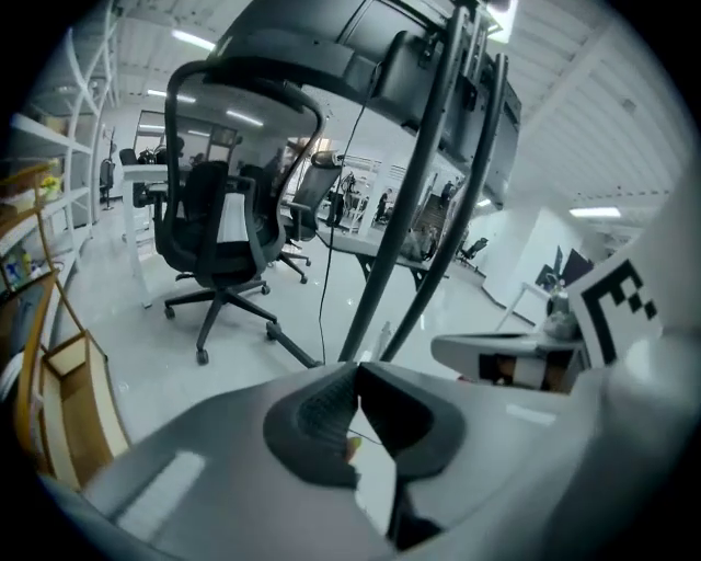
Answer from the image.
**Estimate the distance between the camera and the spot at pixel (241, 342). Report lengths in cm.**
69.2 cm.

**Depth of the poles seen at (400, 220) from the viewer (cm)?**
33.0 cm.

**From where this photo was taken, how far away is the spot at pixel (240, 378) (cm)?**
54.4 cm.

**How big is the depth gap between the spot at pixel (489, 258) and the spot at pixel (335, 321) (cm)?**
252.0 cm.

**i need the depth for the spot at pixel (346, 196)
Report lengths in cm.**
359.0 cm.

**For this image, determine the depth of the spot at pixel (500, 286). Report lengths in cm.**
303.2 cm.

